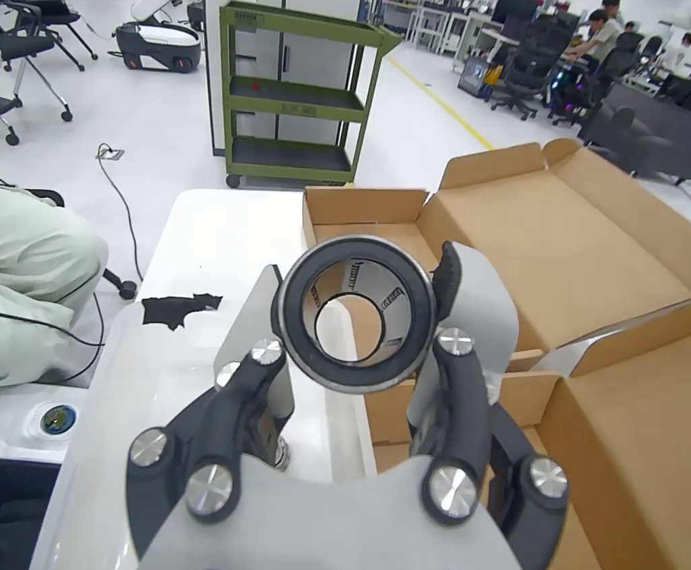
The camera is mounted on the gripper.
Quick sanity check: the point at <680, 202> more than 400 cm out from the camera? nope
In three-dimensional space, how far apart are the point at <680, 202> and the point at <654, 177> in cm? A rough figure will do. 35 cm
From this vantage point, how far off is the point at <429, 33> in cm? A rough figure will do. 462 cm
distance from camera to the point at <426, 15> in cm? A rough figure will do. 445 cm
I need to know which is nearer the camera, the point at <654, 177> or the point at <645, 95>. the point at <645, 95>
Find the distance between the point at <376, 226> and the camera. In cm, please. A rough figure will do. 55 cm
